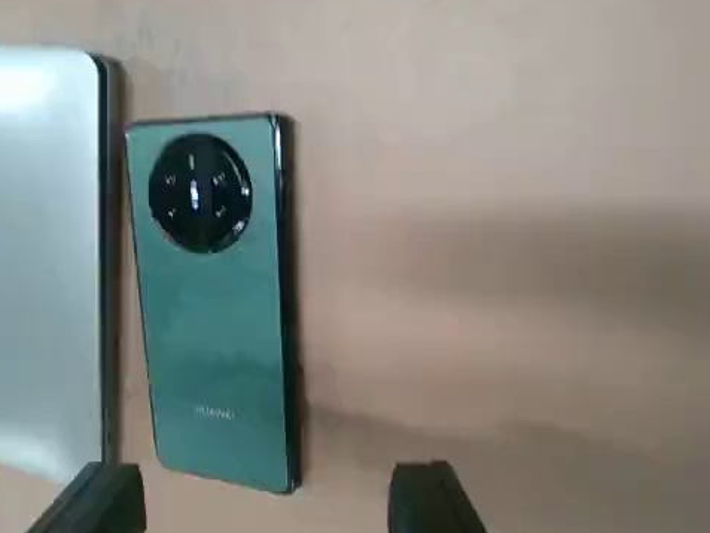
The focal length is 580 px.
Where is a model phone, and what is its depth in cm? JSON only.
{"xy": [216, 298], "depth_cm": 24.1}
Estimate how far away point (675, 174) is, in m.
0.18
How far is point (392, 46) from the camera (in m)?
0.20
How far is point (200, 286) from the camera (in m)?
0.24
